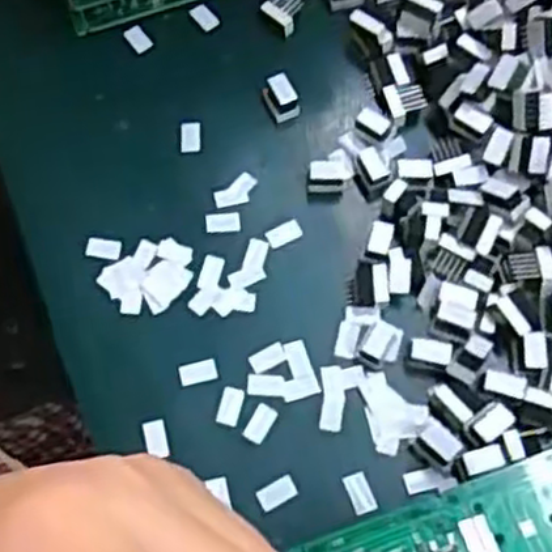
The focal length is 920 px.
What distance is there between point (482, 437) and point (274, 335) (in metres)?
0.069

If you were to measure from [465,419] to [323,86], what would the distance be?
0.122 meters

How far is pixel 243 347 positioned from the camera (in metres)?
0.293

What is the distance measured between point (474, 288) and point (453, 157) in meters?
0.047

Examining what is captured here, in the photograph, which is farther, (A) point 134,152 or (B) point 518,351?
(A) point 134,152

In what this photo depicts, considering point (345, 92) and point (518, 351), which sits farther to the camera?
point (345, 92)

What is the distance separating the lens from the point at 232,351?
29.3 cm

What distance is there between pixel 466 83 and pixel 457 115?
0.012 meters

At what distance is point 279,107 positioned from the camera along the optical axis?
1.034ft

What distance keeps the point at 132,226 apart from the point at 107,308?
0.028 meters

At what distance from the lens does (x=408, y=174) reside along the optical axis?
0.303 meters

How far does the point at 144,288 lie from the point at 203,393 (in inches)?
1.55

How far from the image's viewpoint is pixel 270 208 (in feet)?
1.014

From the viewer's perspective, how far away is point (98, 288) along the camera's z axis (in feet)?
0.991

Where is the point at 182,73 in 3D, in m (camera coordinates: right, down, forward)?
(-0.034, -0.073, 0.328)

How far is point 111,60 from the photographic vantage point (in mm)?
332

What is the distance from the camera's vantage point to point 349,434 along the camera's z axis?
285mm

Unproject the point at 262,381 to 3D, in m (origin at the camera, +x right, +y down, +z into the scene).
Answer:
(-0.004, 0.032, 0.291)

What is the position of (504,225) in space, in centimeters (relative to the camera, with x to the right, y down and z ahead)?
(7.1, -1.6, 29.3)

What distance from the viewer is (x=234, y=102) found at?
321 mm
